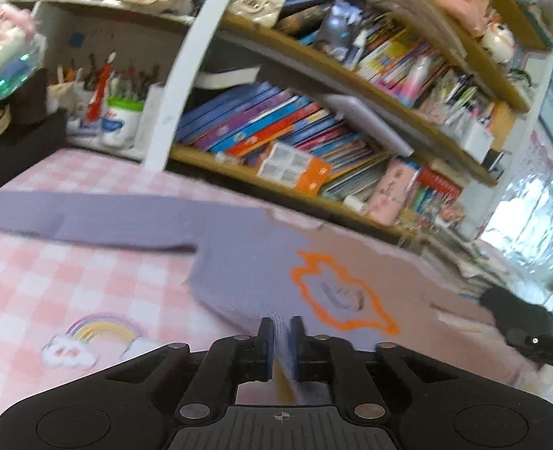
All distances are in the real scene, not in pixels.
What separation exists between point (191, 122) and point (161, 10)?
0.26 metres

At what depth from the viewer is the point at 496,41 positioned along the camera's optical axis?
511mm

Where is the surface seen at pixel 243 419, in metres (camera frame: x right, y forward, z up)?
(-0.007, 0.054, -0.041)

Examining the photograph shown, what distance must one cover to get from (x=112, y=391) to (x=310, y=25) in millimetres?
686

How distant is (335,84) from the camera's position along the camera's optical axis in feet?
2.14

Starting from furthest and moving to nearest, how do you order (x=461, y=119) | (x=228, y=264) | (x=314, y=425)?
(x=461, y=119), (x=228, y=264), (x=314, y=425)

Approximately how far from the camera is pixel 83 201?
0.997 ft

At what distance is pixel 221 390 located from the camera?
0.212 feet

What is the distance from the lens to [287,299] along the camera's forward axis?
1.038 feet

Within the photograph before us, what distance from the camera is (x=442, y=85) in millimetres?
640

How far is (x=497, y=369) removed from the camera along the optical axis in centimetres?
36.8

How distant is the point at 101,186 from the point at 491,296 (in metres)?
0.89

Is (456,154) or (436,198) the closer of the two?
(456,154)

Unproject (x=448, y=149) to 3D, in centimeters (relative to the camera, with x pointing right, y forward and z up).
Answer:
(48.9, 73.8, 22.7)

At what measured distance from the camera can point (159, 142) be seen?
51.2cm

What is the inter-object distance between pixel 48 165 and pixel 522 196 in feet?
6.62
